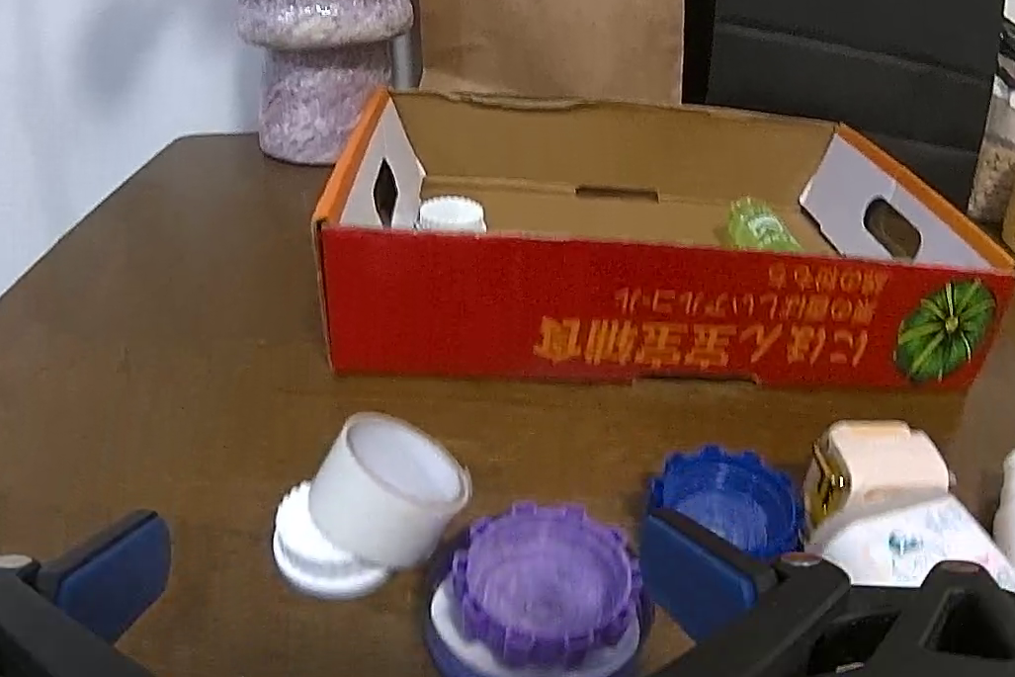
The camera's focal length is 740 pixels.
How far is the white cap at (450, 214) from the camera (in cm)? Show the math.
Actual size ≈ 3.7 cm
Opposite edges: (419, 214), (484, 214)
Size in pixels = 484 - 419 = 65 px
Depth = focal length * actual size / size in pixels = 740 * 3.7 / 65 = 42.1 cm
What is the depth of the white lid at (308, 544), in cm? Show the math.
Actual size ≈ 3.7 cm
Opposite edges: (277, 510), (357, 597)
Size in pixels = sqrt((357 - 277)^2 + (597 - 510)^2) = 118 px
Depth = focal length * actual size / size in pixels = 740 * 3.7 / 118 = 23.2 cm
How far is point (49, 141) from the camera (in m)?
0.678
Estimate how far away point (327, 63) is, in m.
0.501
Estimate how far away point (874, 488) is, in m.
0.197
